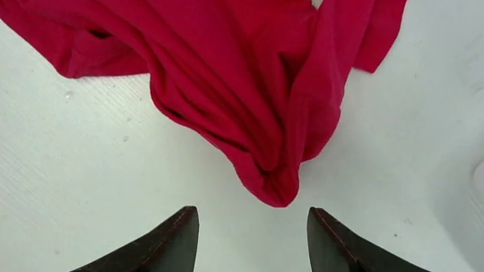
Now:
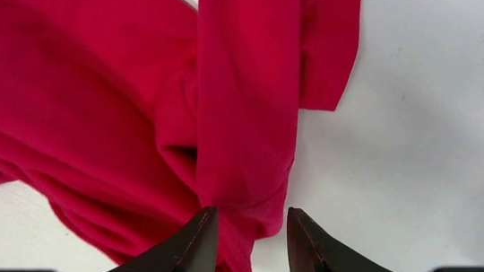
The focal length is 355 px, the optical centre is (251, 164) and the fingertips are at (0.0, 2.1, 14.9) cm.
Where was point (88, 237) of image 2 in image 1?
[186, 119]
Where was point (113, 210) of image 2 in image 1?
[214, 99]
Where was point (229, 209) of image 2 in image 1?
[311, 110]
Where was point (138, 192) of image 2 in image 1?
[241, 87]
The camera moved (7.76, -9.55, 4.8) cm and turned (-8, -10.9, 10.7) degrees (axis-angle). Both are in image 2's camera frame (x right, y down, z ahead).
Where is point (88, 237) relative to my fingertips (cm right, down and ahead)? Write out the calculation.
Match in image 1: (186, 119)
Lens distortion: small
With the camera's turn undone = (186, 119) rotated by (8, 10.9, -10.7) degrees = (241, 76)
Parallax in y = 76 - 237 = -161 px
Pixels from centre = 76 - 164 = -88 px
Depth = (focal length * move down - pixels from centre * move ahead) / parallax = (355 * (-9.55) - (-88) * 4.8) / (-161) = (-3390.25 - (-422.4)) / (-161) = -2967.85 / (-161) = 18.4 cm
Right of the camera = (x - centre x) * depth / focal length = (88 - 251) * 18.4 / 355 = -8.4 cm
Down from the camera = (y - centre y) * depth / focal length = (237 - 164) * 18.4 / 355 = 3.8 cm
From the fingertips = (right, down, depth) - fingertips = (-8.4, 3.8, 18.4) - (0.0, 2.1, 14.9) = (-8.4, 1.7, 3.5) cm
Would the fingertips close on that exact spot? no
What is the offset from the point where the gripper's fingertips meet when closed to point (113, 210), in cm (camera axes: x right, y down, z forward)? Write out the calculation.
Match in image 1: (214, 99)
Lens distortion: small
With the camera's turn undone = (214, 99) rotated by (8, 10.9, -10.7) degrees = (265, 49)
Parallax in y = 49 - 210 = -161 px
Pixels from centre = 49 - 164 = -115 px
Depth = (focal length * move down - pixels from centre * move ahead) / parallax = (355 * (-9.55) - (-115) * 4.8) / (-161) = (-3390.25 - (-552)) / (-161) = -2838.25 / (-161) = 17.6 cm
Right of the camera = (x - centre x) * depth / focal length = (113 - 251) * 17.6 / 355 = -6.8 cm
Down from the camera = (y - centre y) * depth / focal length = (210 - 164) * 17.6 / 355 = 2.3 cm
From the fingertips = (right, down, depth) - fingertips = (-6.8, 2.3, 17.6) - (0.0, 2.1, 14.9) = (-6.8, 0.2, 2.7) cm
Would the fingertips close on that exact spot? no
